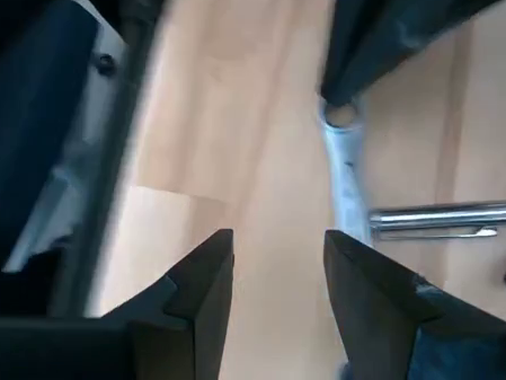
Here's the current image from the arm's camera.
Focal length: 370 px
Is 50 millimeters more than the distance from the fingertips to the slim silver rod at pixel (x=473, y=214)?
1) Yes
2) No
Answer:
2
